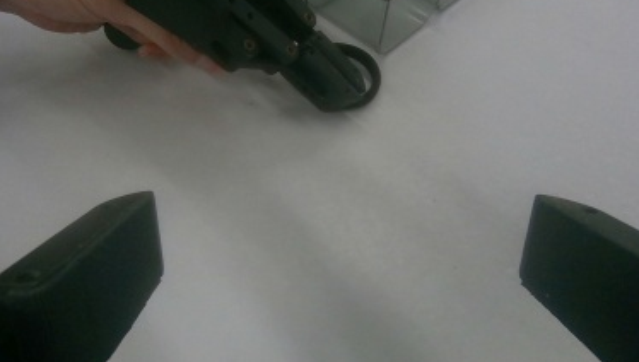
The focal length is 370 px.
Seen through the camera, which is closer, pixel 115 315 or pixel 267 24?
pixel 115 315

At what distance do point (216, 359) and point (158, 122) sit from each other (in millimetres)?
130

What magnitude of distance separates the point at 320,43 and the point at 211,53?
0.056 m

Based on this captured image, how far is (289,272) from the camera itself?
168mm

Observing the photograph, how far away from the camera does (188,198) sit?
184 millimetres

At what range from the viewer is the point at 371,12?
0.681 ft

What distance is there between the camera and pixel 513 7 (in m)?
0.263

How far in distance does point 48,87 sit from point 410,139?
0.708 ft

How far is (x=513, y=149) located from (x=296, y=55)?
127 mm

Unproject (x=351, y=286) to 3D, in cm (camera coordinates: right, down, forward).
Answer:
(1.4, 4.7, 16.6)

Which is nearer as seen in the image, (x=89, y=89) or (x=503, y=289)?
(x=503, y=289)

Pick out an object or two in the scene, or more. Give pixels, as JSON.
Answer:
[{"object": "ring", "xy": [364, 72]}]

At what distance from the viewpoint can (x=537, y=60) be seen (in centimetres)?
23.7

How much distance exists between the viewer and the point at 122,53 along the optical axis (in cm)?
23.1

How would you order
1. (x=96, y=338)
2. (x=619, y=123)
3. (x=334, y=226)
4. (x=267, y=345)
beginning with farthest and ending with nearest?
(x=619, y=123) → (x=334, y=226) → (x=267, y=345) → (x=96, y=338)

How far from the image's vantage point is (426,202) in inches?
7.37

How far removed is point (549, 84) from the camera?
228 mm

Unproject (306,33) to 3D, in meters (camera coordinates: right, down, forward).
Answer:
(-0.007, -0.076, 0.189)
